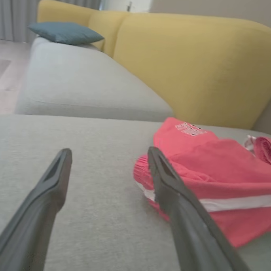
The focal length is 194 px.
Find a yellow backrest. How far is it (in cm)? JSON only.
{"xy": [199, 65], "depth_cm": 69.1}
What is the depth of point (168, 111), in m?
0.740
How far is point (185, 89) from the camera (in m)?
0.752
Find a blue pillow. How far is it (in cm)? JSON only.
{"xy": [64, 33], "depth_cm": 150.4}
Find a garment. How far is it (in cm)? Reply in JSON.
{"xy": [231, 172], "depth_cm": 26.0}
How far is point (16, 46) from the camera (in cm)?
283.8
